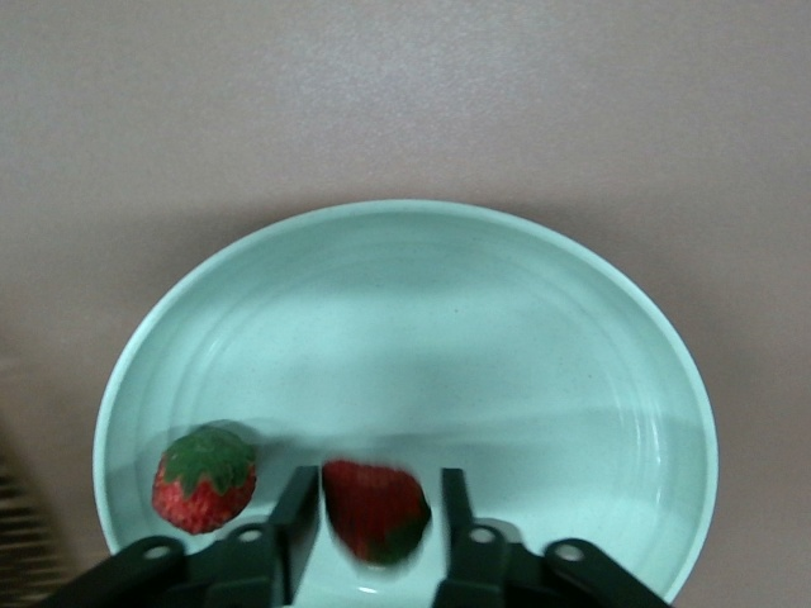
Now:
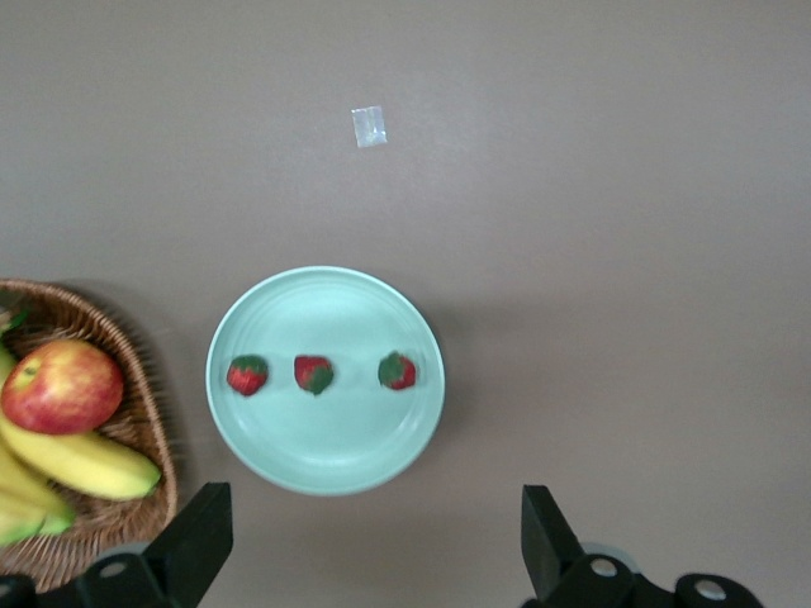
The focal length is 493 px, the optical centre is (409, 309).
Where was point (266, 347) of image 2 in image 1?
[255, 407]
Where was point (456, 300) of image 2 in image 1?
[741, 291]
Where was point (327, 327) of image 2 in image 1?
[406, 358]
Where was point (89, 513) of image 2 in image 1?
out of view
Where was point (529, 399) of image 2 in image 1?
out of view
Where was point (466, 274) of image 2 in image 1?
[781, 222]
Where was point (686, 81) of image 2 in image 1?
out of view
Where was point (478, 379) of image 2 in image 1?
[758, 473]
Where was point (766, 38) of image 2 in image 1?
out of view
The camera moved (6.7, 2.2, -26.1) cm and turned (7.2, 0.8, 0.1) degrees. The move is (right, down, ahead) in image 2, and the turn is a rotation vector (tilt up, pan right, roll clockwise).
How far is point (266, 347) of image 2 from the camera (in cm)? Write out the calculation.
Same point in image 1: (255, 407)
Lens distortion: small
Corrected for the turn = (255, 407) rotated by (-7.2, -0.8, -0.1) degrees = (242, 474)
Parallax in y = 474 - 347 = 127 px
Pixels from centre = 474 - 309 = 165 px
Depth = (focal length * move down - pixels from centre * move ahead) / parallax = (493 * 2.2 - 165 * (-26.1)) / 127 = (1084.6 - (-4306.5)) / 127 = 5391.1 / 127 = 42.4 cm
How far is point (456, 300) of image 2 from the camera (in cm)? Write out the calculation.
Same point in image 1: (741, 291)
Lens distortion: small
Corrected for the turn = (741, 291) rotated by (-7.2, -0.8, -0.1) degrees = (732, 352)
Parallax in x = 732 - 456 = 276 px
Pixels from centre = 732 - 409 = 323 px
Depth = (focal length * move right - pixels from centre * move ahead) / parallax = (493 * 6.7 - 323 * (-26.1)) / 276 = (3303.1 - (-8430.3)) / 276 = 11733.4 / 276 = 42.5 cm
